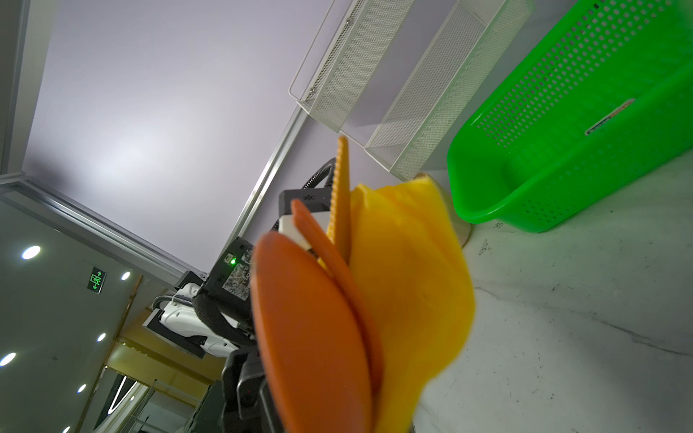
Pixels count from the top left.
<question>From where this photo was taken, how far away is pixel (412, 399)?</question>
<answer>roughly 7.7 centimeters</answer>
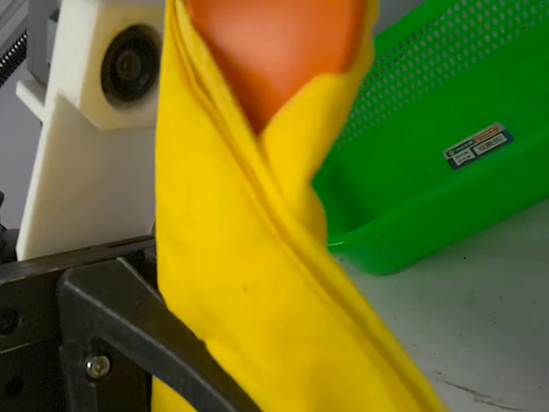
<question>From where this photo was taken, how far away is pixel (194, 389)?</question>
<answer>roughly 10.1 centimeters</answer>
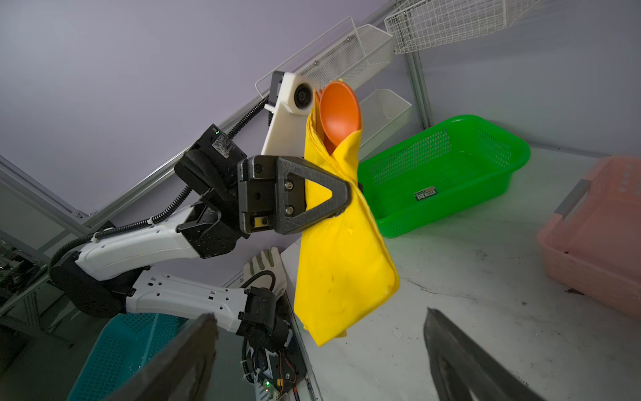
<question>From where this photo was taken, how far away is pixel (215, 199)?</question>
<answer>roughly 28.8 centimeters</answer>
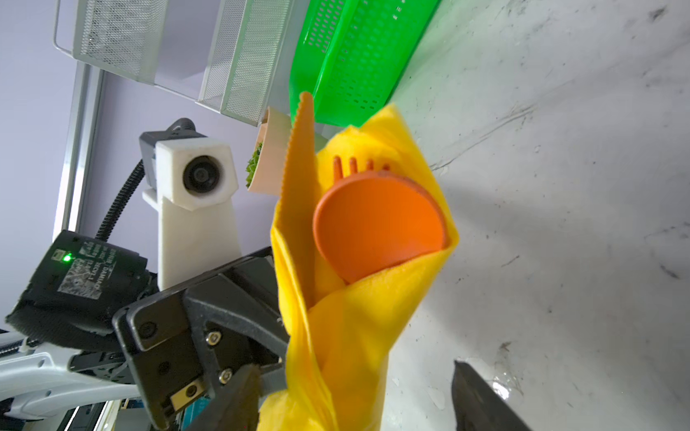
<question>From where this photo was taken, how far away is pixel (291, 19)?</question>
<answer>roughly 48.4 centimeters</answer>
